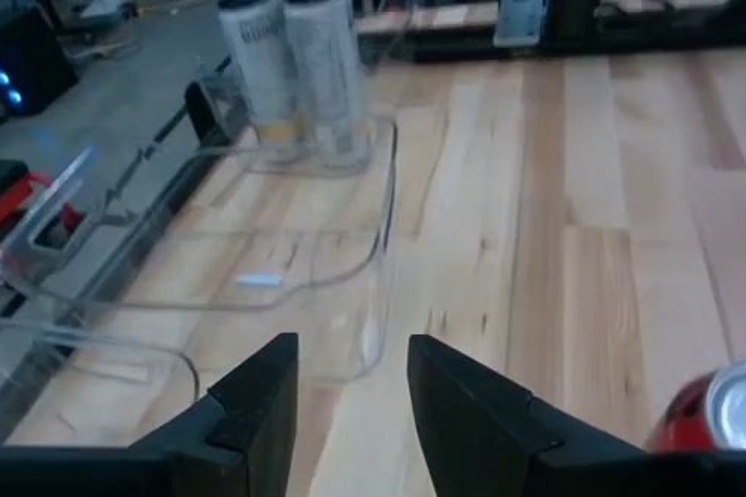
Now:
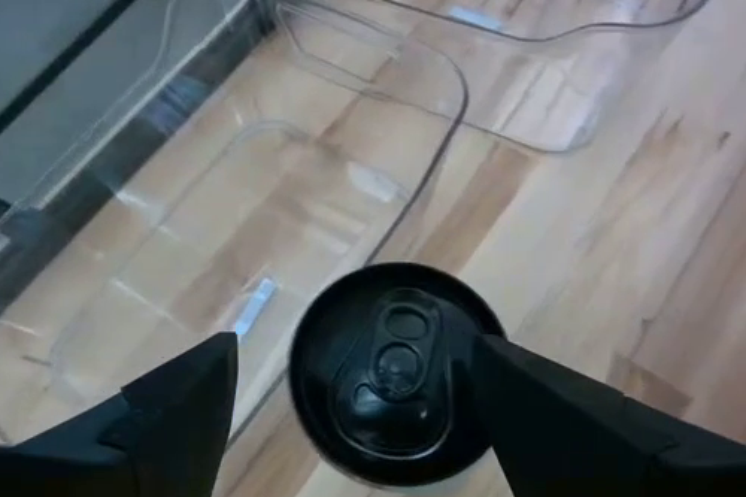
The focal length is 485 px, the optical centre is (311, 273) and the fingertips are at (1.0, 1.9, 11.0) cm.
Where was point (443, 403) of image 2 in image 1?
out of view
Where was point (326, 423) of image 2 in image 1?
out of view
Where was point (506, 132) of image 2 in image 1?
[309, 372]
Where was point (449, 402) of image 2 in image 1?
out of view
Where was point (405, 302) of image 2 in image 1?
out of view
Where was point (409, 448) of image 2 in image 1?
out of view
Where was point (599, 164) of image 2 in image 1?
[394, 374]
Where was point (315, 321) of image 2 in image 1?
out of view
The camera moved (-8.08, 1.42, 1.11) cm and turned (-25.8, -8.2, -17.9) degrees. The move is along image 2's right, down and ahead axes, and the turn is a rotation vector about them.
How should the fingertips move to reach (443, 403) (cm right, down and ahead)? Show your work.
Match in image 1: out of view, so can't triangulate
Depth ≈ 11.7 cm
Right of the camera = (x − centre x) × depth ÷ focal length = (443 − 311) × 11.7 ÷ 485 = 3.2 cm
Down from the camera = (y − centre y) × depth ÷ focal length = (403 − 273) × 11.7 ÷ 485 = 3.1 cm
Offset = (right, down, depth) − fingertips = (3.2, 3.1, 11.7) − (1.0, 1.9, 11.0) = (2.2, 1.2, 0.7) cm
If I closed now, would that point be between the fingertips? maybe
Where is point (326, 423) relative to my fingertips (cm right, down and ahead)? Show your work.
Match in image 1: out of view, so can't triangulate
Depth ≈ 12.1 cm
Right of the camera = (x − centre x) × depth ÷ focal length = (326 − 311) × 12.1 ÷ 485 = 0.4 cm
Down from the camera = (y − centre y) × depth ÷ focal length = (423 − 273) × 12.1 ÷ 485 = 3.7 cm
Offset = (right, down, depth) − fingertips = (0.4, 3.7, 12.1) − (1.0, 1.9, 11.0) = (-0.6, 1.8, 1.1) cm
If I closed now, would that point be between the fingertips? no
